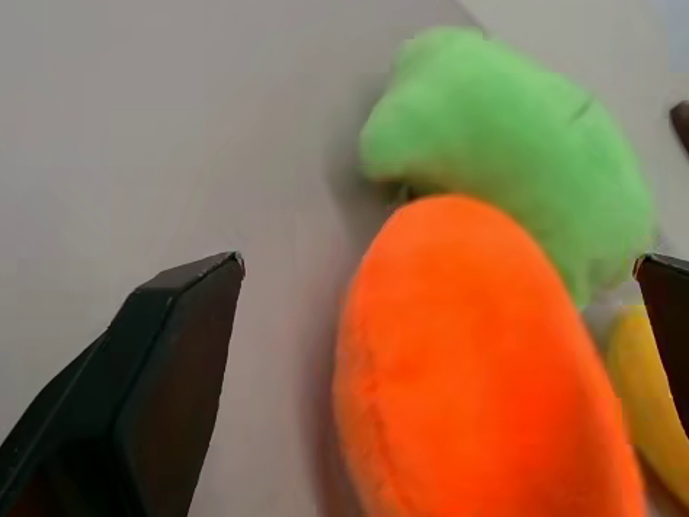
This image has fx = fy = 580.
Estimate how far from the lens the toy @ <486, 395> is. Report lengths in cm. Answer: 11.9cm.
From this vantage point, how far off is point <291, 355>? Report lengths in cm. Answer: 13.1cm.
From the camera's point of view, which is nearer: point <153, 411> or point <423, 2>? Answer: Point <153, 411>.
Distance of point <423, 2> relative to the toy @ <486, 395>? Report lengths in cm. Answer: 20.9cm.
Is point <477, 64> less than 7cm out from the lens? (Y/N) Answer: N.
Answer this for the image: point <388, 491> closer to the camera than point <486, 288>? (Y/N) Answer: Y.
